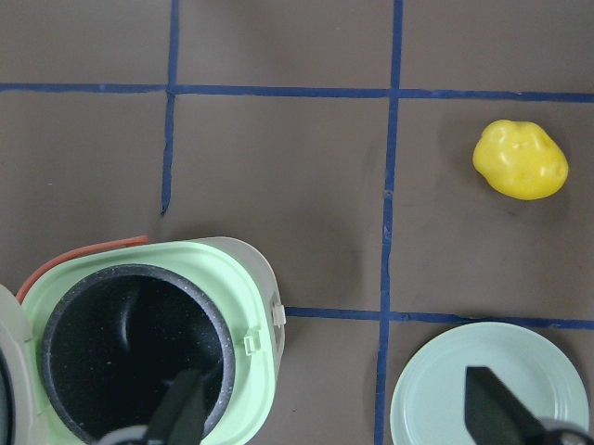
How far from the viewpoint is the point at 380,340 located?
0.470 metres

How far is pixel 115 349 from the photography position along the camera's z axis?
0.392 metres

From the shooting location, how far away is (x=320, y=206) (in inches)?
18.53

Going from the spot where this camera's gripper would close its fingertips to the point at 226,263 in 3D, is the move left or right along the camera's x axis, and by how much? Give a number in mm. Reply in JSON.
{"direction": "left", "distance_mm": 62}

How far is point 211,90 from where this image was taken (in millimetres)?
475

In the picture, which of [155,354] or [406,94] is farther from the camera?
[406,94]

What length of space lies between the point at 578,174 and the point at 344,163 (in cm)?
24.6

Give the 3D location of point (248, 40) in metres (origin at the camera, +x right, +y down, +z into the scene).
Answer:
(-0.055, -0.200, 0.472)

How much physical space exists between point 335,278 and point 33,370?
0.286m

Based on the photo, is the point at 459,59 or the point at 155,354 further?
the point at 459,59

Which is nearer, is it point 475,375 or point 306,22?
point 475,375

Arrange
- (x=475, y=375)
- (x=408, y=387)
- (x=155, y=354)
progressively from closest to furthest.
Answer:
(x=475, y=375) < (x=155, y=354) < (x=408, y=387)

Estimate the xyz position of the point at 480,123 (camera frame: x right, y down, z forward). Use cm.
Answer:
(19.3, -10.5, 45.8)

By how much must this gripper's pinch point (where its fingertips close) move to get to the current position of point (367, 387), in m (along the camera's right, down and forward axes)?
(0.063, 0.122, 0.312)

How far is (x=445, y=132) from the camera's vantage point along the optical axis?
0.461 metres

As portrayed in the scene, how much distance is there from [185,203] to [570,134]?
0.419 metres

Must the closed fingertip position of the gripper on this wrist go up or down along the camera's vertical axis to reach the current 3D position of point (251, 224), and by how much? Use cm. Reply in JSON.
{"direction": "up", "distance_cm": 5.5}

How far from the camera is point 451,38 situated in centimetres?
45.9

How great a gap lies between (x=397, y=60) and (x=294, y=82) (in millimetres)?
113

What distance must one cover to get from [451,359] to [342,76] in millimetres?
323

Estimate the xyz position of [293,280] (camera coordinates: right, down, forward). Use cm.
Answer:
(-0.6, 6.4, 47.4)

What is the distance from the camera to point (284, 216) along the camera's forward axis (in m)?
0.473

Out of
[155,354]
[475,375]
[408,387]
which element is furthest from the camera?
[408,387]

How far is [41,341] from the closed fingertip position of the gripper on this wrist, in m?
0.248

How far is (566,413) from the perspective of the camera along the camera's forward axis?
44.7cm

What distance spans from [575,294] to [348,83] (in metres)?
0.330

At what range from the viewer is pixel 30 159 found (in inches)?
19.23
